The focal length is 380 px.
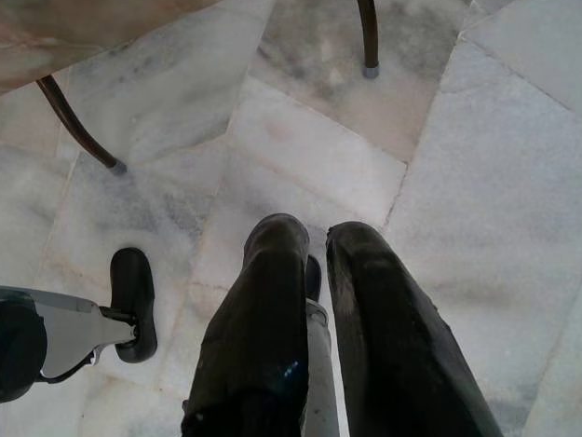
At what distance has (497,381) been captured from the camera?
0.62 metres

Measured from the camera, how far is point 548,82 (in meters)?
0.62

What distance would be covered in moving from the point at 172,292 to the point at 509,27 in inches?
28.64

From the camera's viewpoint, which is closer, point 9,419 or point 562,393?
point 562,393

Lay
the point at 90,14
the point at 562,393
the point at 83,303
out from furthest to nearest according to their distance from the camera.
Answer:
1. the point at 562,393
2. the point at 83,303
3. the point at 90,14

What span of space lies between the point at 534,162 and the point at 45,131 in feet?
2.81

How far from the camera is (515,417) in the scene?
24.28 inches

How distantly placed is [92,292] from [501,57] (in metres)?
0.81

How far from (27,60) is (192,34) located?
0.33m

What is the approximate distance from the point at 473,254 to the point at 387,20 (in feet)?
1.37

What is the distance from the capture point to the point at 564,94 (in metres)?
0.62

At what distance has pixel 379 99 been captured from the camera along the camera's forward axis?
63.0 centimetres

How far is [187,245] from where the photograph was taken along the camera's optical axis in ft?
2.15

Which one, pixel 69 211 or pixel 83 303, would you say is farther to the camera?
pixel 69 211

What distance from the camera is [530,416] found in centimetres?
61.5

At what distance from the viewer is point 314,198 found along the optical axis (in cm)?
63.9

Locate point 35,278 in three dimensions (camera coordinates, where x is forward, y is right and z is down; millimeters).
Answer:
(682, -464, 108)

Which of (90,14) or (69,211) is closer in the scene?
(90,14)

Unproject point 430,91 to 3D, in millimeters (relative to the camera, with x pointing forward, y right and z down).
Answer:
(626, 233, -212)

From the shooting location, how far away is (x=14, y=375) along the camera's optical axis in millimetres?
331

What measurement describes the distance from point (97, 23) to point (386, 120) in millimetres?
440

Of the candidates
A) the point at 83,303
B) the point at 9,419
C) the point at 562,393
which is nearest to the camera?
the point at 83,303

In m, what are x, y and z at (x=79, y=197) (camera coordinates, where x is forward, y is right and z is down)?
(0.674, -0.381, -0.039)
